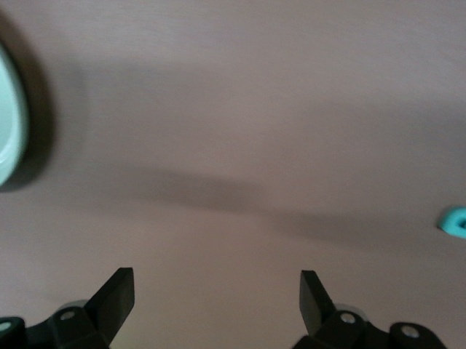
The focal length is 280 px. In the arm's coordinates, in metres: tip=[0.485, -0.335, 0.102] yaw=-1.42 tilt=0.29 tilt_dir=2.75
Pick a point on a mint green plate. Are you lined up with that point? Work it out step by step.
Mint green plate: at (13, 105)
Where the gripper would land: (241, 205)
Offset right in the picture ≈ -0.187 m
Offset up in the picture ≈ 0.096 m
Picture right, in the arm's axes = (cos(yaw), sin(yaw)) = (cos(-1.42), sin(-1.42)) = (0.150, -0.989)
Picture up, in the arm's axes = (-sin(yaw), cos(yaw)) = (0.989, 0.150)
Move = offset right × picture right + offset up × picture up = -0.187 × (0.150, -0.989) + 0.096 × (0.989, 0.150) = (0.067, 0.199) m
New position = tip + move = (0.485, -0.335) + (0.067, 0.199) = (0.552, -0.136) m
Length of the move = √(0.067² + 0.199²) = 0.210 m
Lined up (within 0.02 m)? 0.210 ≥ 0.02, so no
